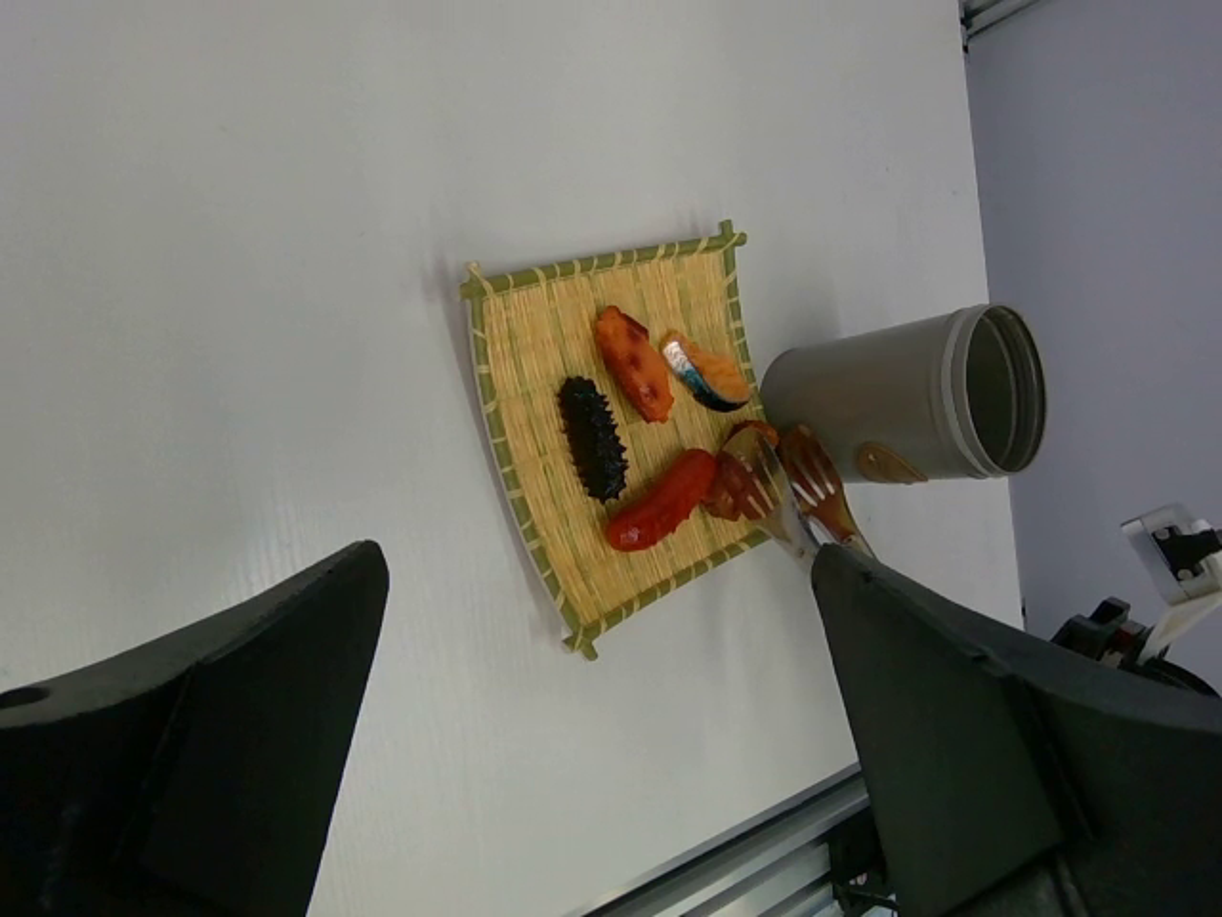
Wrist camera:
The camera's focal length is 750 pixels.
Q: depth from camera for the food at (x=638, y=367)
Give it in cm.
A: 44.5 cm, roughly.
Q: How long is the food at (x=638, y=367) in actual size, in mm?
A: About 76 mm.
